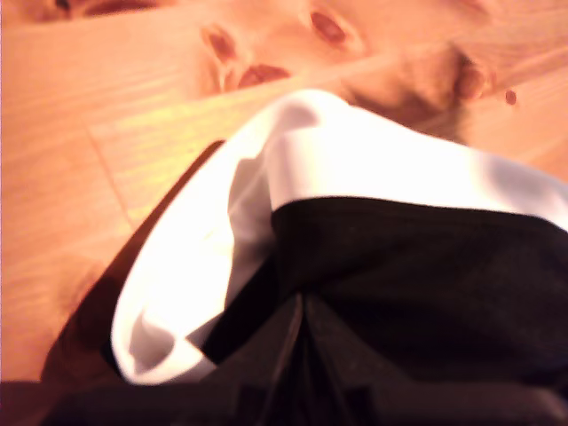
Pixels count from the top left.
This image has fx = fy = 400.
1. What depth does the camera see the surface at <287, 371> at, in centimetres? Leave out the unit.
9.6
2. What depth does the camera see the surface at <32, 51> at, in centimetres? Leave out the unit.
16.8
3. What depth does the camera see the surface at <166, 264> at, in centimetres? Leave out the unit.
15.1
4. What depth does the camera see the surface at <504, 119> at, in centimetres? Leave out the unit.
29.1
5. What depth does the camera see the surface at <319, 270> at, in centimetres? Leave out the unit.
13.5
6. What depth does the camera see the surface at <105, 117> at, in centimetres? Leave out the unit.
17.5
